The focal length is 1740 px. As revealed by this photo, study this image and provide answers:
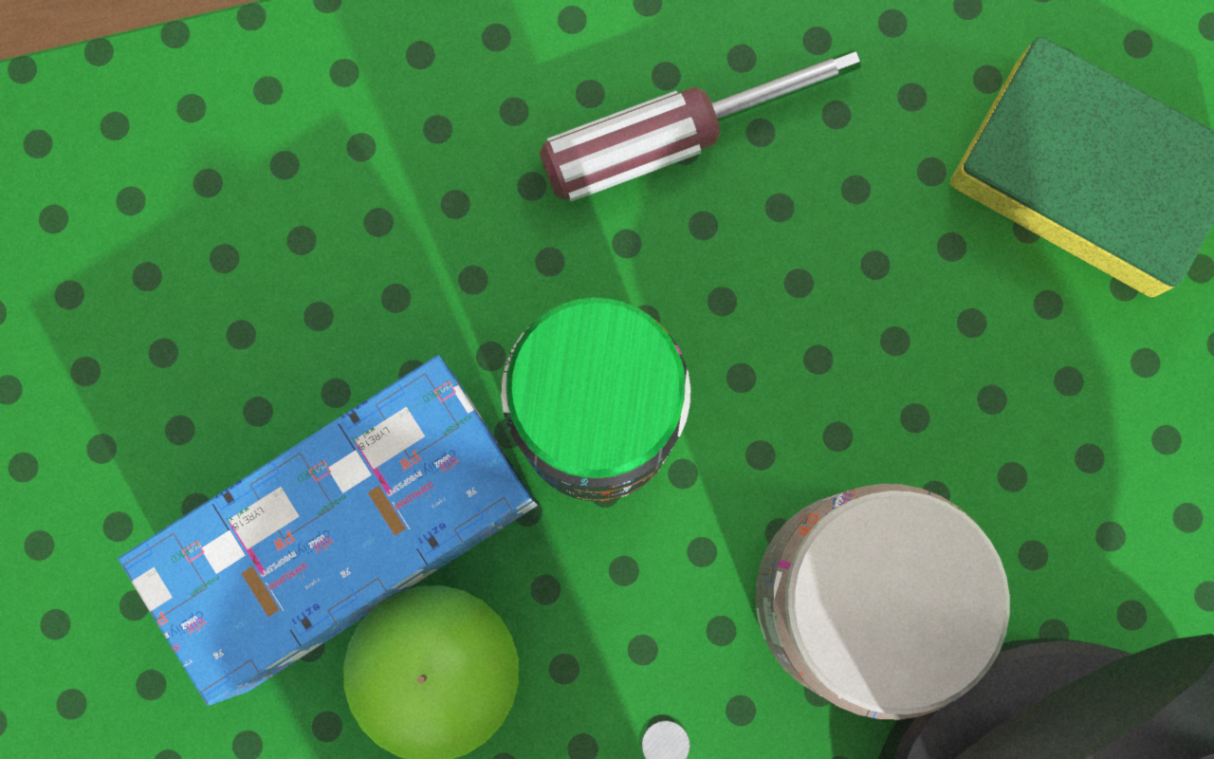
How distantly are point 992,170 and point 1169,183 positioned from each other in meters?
0.07

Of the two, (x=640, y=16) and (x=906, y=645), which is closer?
(x=906, y=645)

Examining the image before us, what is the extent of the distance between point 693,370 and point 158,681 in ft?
0.80

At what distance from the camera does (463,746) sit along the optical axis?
63.5 cm

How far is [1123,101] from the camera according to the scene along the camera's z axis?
2.210 feet

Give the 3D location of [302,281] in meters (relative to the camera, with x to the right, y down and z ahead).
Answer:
(-0.122, -0.039, 0.698)

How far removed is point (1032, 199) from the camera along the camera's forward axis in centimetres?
66.9

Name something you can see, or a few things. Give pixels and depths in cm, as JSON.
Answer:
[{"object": "sponge", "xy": [1094, 168], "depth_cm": 67.1}]

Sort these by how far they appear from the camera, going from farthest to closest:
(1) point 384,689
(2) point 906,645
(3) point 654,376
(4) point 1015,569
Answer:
(4) point 1015,569
(1) point 384,689
(2) point 906,645
(3) point 654,376

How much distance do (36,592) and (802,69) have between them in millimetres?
366

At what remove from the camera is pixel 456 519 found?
0.61m

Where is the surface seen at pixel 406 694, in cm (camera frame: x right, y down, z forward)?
(-7.2, 11.2, 62.2)

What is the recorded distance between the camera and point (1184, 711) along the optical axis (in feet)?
1.62

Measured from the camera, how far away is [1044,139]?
0.67m

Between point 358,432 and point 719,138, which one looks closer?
point 358,432

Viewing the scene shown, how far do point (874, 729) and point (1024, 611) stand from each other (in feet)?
0.25

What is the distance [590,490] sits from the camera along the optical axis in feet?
1.93

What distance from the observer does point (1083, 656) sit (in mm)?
648
